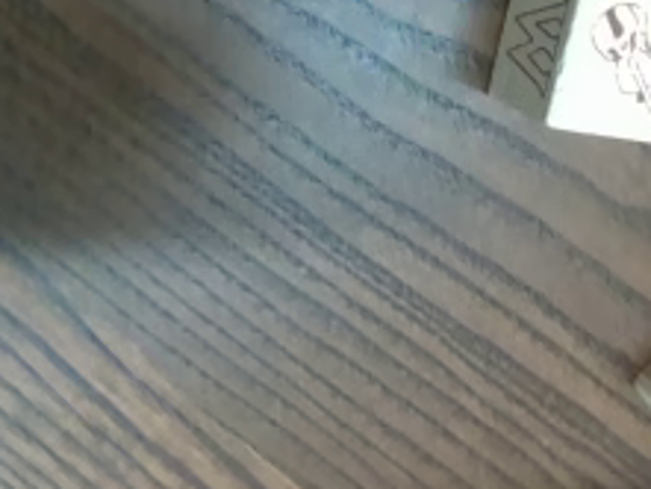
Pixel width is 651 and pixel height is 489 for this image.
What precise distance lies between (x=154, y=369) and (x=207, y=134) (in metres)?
0.057

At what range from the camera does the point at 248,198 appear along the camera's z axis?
21.3 cm

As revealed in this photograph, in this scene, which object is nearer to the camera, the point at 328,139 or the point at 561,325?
the point at 328,139

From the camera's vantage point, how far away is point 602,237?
242 millimetres

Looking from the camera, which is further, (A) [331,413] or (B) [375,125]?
(A) [331,413]

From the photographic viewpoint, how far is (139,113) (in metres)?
0.200

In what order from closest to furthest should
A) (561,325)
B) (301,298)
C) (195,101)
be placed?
1. (195,101)
2. (301,298)
3. (561,325)

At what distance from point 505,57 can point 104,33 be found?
86mm

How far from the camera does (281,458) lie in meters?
0.240

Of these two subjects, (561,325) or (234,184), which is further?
(561,325)

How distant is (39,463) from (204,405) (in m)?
0.040

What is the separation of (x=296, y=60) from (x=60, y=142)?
5.3cm

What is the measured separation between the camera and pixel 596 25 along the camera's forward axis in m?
0.189

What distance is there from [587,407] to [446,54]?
107mm

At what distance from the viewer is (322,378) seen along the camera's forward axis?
0.235 m

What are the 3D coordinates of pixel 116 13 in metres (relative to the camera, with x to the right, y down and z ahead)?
(-0.043, -0.047, 0.191)

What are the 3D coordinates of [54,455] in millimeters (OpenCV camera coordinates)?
(-64, 49, 223)

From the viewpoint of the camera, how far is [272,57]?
0.203 m

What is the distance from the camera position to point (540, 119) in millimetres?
195

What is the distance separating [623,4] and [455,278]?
77 millimetres

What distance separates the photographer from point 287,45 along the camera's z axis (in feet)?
0.667

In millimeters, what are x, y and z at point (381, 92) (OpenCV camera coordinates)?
(12, -34, 213)

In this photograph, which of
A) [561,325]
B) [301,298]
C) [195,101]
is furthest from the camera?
[561,325]
